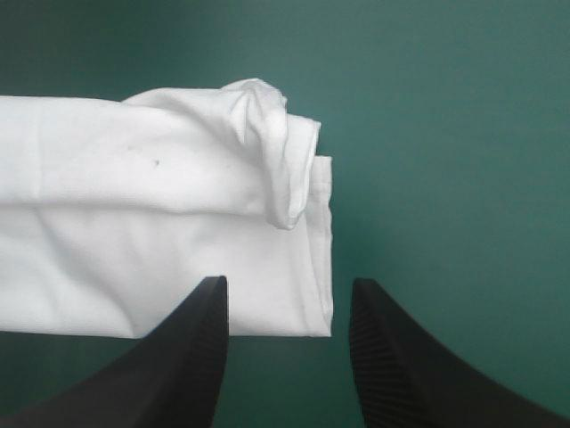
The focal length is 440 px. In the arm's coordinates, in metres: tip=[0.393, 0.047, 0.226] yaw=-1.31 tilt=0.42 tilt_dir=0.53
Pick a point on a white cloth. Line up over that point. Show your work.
White cloth: at (157, 191)
Going straight down, the gripper lands at: (311, 257)
Error right in the picture ≈ -0.077 m
Error up in the picture ≈ 0.036 m
Picture right, in the arm's axes = (cos(yaw), sin(yaw)) = (cos(-1.31), sin(-1.31)) = (0.258, -0.966)
Picture up, in the arm's axes = (-sin(yaw), cos(yaw)) = (0.966, 0.258)
Move = error right · picture right + error up · picture up = -0.077 · (0.258, -0.966) + 0.036 · (0.966, 0.258) = (0.015, 0.084) m
New position = tip + move = (0.393, 0.047) + (0.015, 0.084) = (0.408, 0.131) m
Distance to move = √(0.015² + 0.084²) = 0.085 m
Already lined up (within 0.02 m)? 0.085 ≥ 0.02, so no
